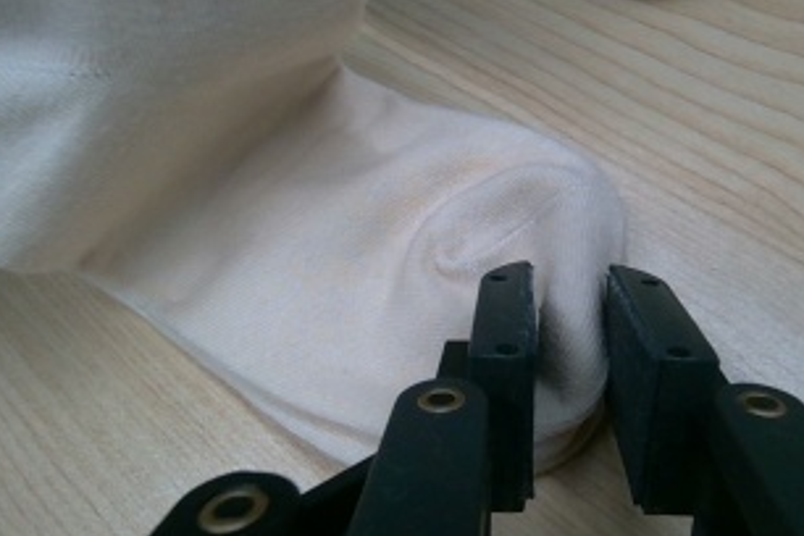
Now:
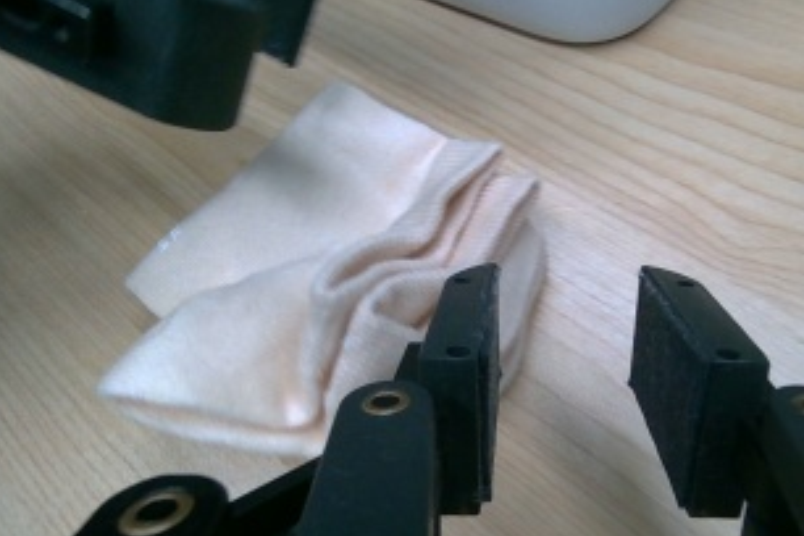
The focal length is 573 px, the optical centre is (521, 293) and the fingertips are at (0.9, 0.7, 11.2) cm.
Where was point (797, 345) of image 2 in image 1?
out of view
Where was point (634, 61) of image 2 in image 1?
[703, 13]
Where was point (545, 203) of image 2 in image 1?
[603, 187]
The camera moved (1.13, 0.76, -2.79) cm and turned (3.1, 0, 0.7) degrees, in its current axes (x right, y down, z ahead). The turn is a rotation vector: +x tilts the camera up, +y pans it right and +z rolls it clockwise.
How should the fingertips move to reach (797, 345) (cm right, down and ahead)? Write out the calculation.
Match in image 1: out of view, so can't triangulate
Depth by eye ≈ 13.1 cm
Right of the camera = (x - centre x) * depth / focal length = (797 - 521) * 13.1 / 573 = 6.3 cm
Down from the camera = (y - centre y) * depth / focal length = (345 - 293) * 13.1 / 573 = 1.2 cm
From the fingertips = (right, down, depth) - fingertips = (6.3, 1.2, 13.1) - (0.9, 0.7, 11.2) = (5.4, 0.5, 1.9) cm
If I closed now, would that point be between the fingertips? no
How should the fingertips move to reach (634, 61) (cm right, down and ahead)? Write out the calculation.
Match in image 1: (703, 13)
Lens distortion: small
Corrected for the turn = (703, 13) rotated by (-3.1, 0, -0.7) degrees = (695, 48)
Parallax in x = 695 - 634 = 61 px
Pixels from centre = 695 - 521 = 174 px
Depth = (focal length * move right - pixels from centre * move ahead) / parallax = (573 * 1.13 - 174 * (-2.79)) / 61 = (647.49 - (-485.46)) / 61 = 1132.95 / 61 = 18.6 cm
Right of the camera = (x - centre x) * depth / focal length = (634 - 521) * 18.6 / 573 = 3.7 cm
Down from the camera = (y - centre y) * depth / focal length = (61 - 293) * 18.6 / 573 = -7.5 cm
From the fingertips = (right, down, depth) - fingertips = (3.7, -7.5, 18.6) - (0.9, 0.7, 11.2) = (2.8, -8.2, 7.4) cm
If I closed now, would that point be between the fingertips? no
